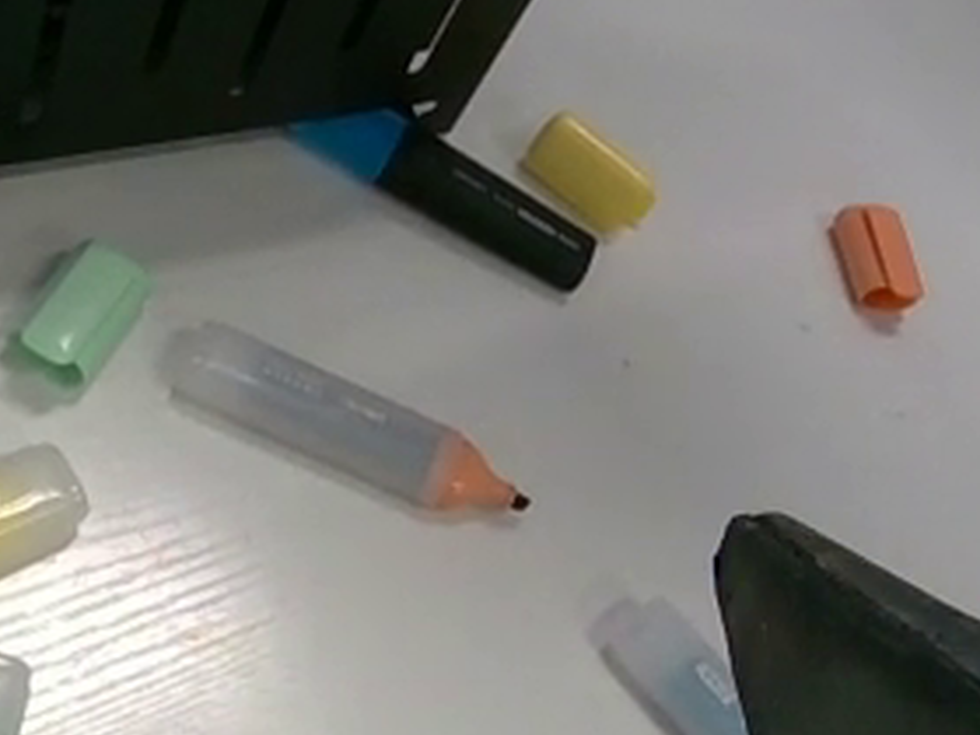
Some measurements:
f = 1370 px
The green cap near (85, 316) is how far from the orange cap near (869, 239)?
~293 mm.

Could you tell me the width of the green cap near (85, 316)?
~22 mm.

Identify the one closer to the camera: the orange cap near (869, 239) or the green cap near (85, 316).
The green cap.

